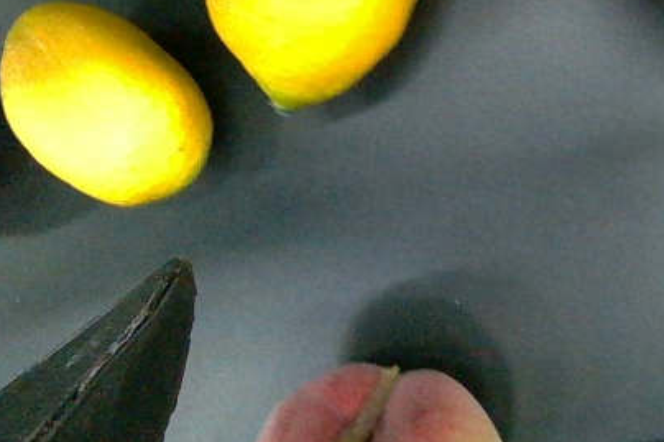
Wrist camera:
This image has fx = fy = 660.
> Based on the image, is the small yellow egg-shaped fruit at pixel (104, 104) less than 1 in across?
no
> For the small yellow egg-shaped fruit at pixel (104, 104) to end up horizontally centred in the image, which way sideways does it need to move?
right
